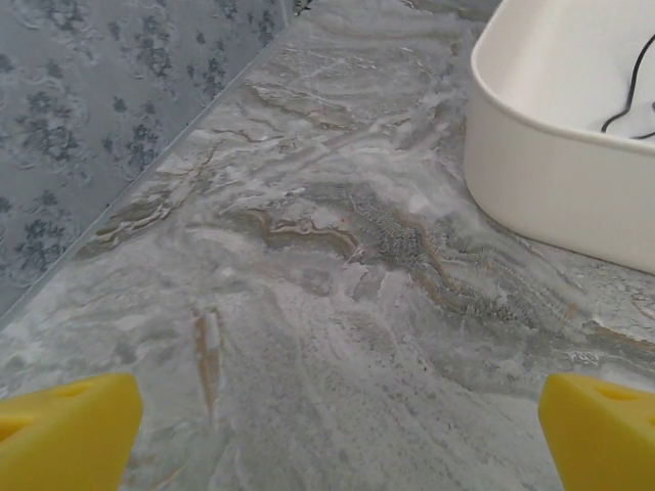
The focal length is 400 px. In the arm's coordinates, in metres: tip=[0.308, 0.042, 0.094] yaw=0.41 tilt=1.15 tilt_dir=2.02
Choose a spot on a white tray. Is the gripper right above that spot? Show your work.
White tray: at (567, 184)
Going straight down, the gripper lands at: (355, 470)
Gap right in the image ≈ 0.092 m
Gap up in the image ≈ 0.091 m
Image right, in the arm's axes = (cos(yaw), sin(yaw)) = (cos(0.41), sin(0.41)) = (0.917, 0.399)
Image up, in the arm's axes = (-sin(yaw), cos(yaw)) = (-0.399, 0.917)
Move = gap right × image right + gap up × image up = 0.092 × (0.917, 0.399) + 0.091 × (-0.399, 0.917) = (0.048, 0.120) m
Goal = tip + move = (0.308, 0.042) + (0.048, 0.120) = (0.356, 0.162) m
Length of the move = √(0.048² + 0.120²) = 0.129 m
Lined up (within 0.02 m)? 0.129 ≥ 0.02, so no
